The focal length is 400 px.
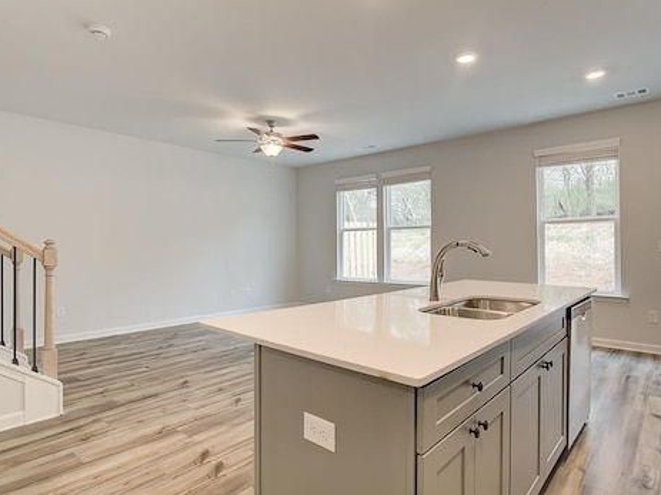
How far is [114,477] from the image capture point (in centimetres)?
209

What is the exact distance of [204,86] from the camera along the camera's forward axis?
3643mm

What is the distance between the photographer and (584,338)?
2318 millimetres

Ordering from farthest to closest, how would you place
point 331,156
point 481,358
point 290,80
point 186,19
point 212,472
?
point 331,156, point 290,80, point 186,19, point 212,472, point 481,358

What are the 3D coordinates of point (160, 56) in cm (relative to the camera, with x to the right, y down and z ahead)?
(-126, -144, 308)

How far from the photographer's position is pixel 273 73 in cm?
335

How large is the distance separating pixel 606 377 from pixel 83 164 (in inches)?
237

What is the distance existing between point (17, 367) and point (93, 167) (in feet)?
10.2

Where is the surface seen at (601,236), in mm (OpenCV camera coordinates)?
(3013, -126, 4207)

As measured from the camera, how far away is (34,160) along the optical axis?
4705 millimetres

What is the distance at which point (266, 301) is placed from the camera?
7003mm

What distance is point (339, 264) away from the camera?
6.90 m

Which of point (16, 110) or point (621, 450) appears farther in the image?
point (16, 110)

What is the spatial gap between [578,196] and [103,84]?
4.97 m

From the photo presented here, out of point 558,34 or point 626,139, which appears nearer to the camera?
point 558,34

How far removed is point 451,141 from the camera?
540 centimetres

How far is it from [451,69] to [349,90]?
3.17ft

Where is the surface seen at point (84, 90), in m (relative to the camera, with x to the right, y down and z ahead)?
(-2.24, -1.44, 3.81)

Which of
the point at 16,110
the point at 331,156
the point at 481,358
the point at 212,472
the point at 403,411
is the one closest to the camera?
the point at 403,411

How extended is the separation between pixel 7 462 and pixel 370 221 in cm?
515

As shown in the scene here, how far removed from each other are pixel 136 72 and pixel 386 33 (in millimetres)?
2081

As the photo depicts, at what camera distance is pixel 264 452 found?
143cm

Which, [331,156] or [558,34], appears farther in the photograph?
[331,156]
